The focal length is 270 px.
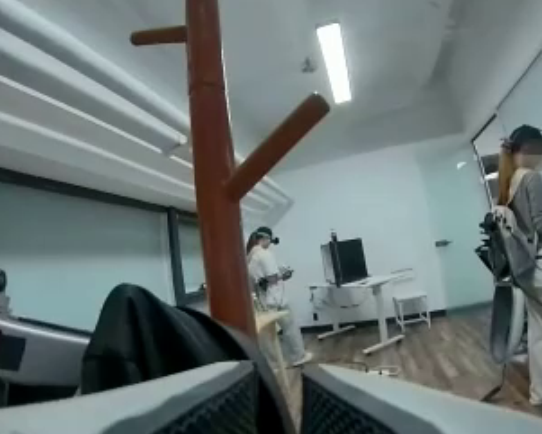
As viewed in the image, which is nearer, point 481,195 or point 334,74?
point 334,74

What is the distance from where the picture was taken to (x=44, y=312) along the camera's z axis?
1360 millimetres

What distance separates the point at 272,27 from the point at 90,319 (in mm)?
3115

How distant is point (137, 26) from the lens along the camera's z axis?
2009 mm

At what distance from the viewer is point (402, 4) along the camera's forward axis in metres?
2.350

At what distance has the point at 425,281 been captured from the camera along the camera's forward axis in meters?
3.446

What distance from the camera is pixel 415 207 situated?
364.1 centimetres

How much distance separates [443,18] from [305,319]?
4.454m

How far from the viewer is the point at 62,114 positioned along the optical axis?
125.7 centimetres

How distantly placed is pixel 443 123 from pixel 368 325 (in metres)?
3.224

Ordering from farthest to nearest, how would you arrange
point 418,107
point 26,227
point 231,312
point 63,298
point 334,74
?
point 418,107
point 334,74
point 63,298
point 26,227
point 231,312

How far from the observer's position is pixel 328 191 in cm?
413.7

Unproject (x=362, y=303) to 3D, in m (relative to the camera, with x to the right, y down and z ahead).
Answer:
(1.227, 1.147, 3.412)

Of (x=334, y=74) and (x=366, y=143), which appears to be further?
(x=366, y=143)

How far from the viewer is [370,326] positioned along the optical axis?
11.824 feet

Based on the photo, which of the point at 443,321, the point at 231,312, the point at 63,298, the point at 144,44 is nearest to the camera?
the point at 231,312

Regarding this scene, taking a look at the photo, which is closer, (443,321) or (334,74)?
(334,74)

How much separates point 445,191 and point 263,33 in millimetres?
3149

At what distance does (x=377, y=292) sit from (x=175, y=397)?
3.109m

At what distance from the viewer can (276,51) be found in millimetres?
2875

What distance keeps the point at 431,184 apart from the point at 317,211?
5.676ft

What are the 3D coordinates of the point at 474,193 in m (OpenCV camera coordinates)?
(2.901, -0.365, 3.360)

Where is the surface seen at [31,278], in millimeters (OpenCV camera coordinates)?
(-1469, 356, 1327)
